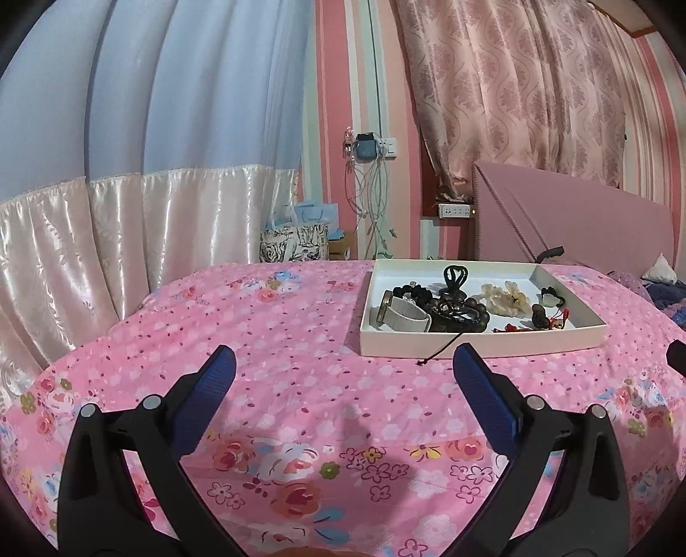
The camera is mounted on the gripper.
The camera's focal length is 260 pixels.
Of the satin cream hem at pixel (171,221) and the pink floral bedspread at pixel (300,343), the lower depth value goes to the pink floral bedspread.
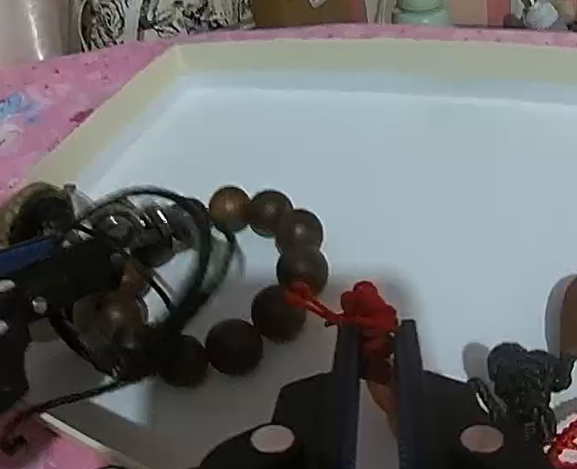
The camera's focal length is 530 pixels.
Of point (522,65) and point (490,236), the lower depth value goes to point (490,236).
